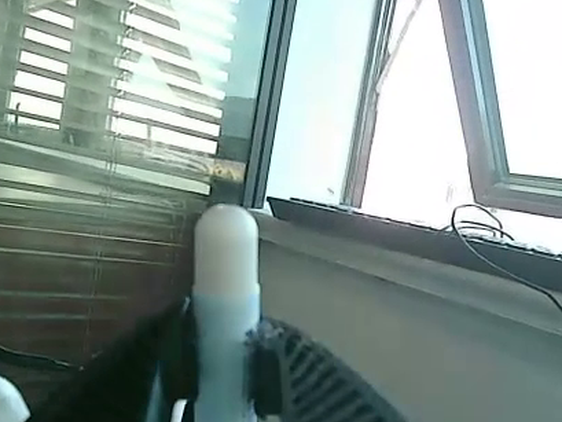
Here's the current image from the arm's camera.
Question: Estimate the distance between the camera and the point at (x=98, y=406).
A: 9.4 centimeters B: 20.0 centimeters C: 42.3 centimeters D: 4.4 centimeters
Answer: A

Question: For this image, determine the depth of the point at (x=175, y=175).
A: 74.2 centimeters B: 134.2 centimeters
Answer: A

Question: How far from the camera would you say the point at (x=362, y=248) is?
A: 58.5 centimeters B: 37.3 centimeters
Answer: A

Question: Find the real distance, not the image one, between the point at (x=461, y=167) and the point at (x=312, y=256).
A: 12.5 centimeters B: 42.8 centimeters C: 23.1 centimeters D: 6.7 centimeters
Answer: B

